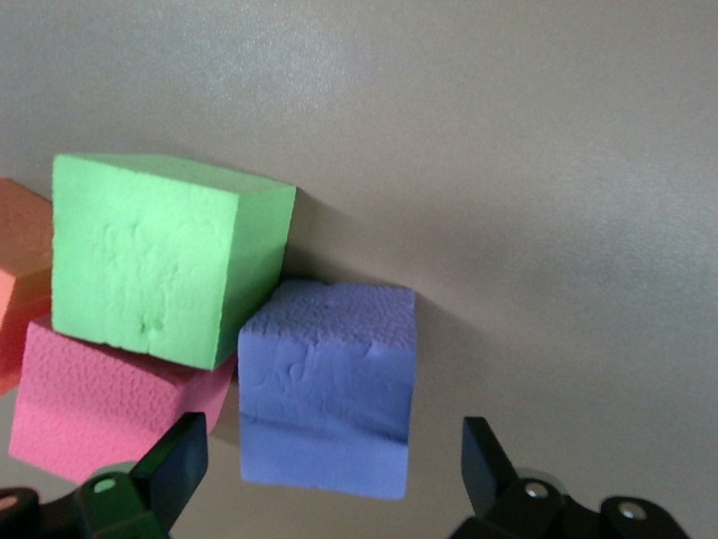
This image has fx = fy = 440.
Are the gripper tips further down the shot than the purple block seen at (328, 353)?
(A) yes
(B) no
A
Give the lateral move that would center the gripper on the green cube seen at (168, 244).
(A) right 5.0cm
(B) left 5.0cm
B
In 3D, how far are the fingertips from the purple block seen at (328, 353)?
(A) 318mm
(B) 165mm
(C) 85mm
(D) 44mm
D
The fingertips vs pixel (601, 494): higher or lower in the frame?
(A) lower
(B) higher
B
